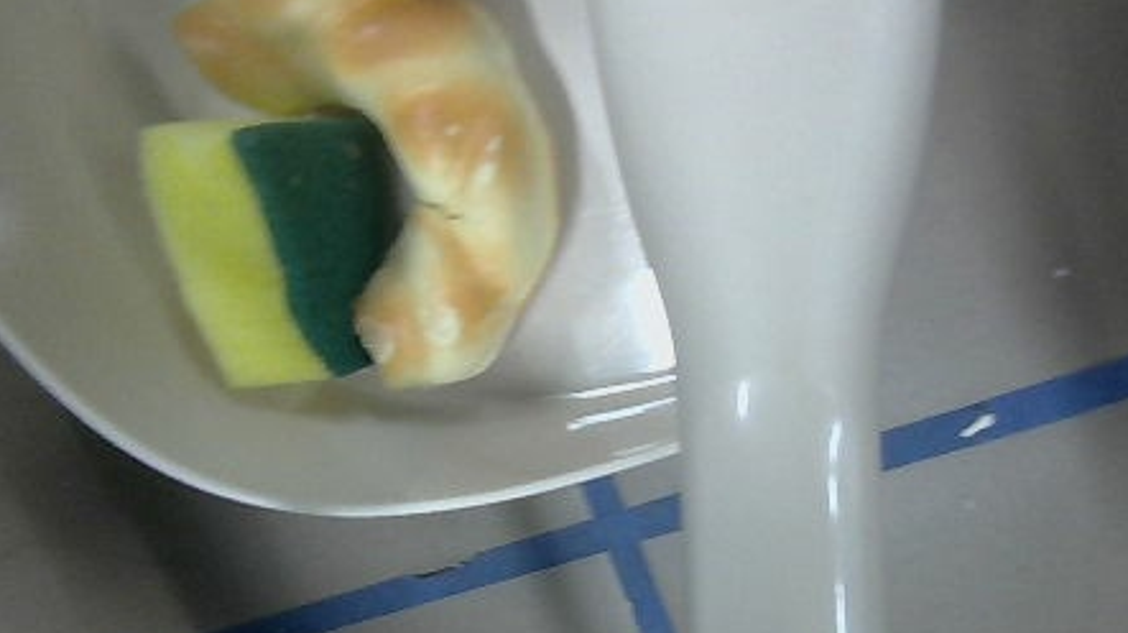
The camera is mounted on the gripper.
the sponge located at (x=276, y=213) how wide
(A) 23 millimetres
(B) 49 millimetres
(B) 49 millimetres
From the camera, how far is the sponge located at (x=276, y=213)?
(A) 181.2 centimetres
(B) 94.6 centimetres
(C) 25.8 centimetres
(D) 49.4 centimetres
(C) 25.8 centimetres
